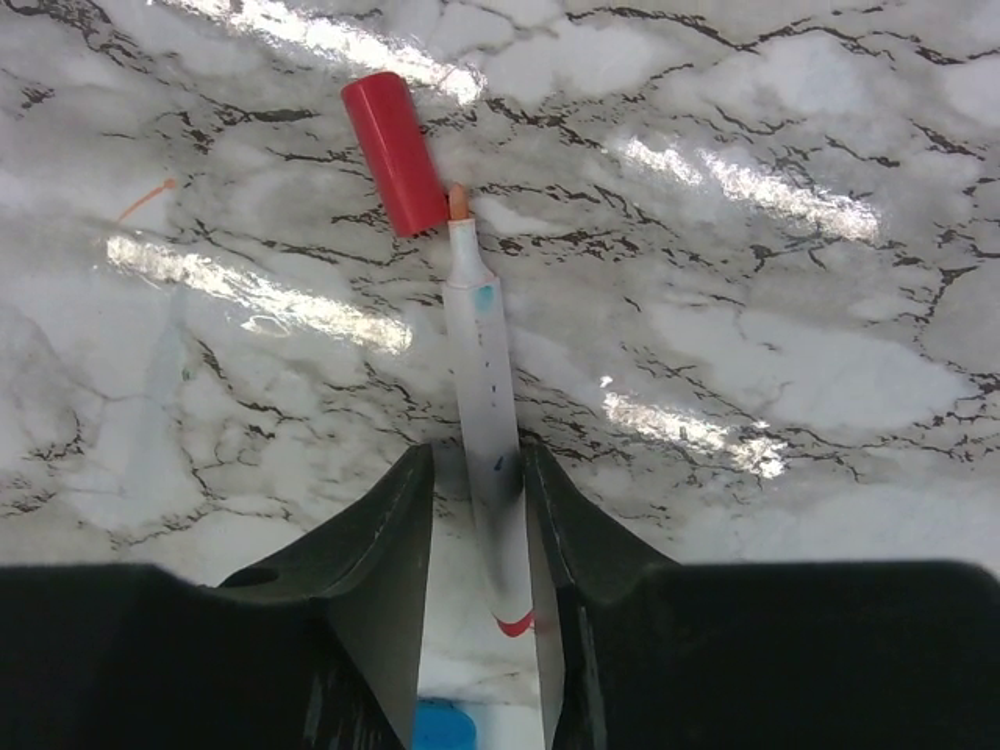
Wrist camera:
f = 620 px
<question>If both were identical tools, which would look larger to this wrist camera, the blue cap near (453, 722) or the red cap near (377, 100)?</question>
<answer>the red cap</answer>
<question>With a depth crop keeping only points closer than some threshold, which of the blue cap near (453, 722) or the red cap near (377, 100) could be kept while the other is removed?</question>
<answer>the red cap</answer>
